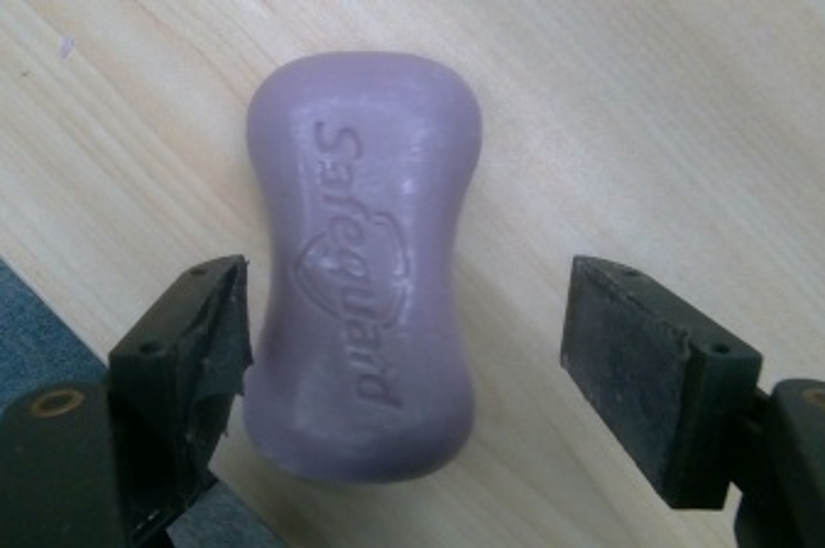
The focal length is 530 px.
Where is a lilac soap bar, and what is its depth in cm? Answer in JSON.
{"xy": [365, 123], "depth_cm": 10.6}
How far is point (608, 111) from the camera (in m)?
0.135
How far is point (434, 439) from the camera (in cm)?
10.3
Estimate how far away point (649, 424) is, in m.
0.076
